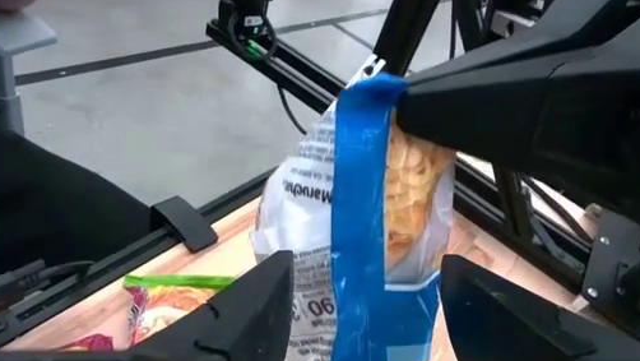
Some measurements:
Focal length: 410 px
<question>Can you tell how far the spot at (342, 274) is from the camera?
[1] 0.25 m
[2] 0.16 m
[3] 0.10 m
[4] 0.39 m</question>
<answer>3</answer>
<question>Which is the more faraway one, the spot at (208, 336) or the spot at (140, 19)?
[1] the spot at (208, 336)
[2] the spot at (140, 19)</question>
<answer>2</answer>
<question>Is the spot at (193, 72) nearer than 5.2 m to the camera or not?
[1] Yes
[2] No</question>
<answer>1</answer>
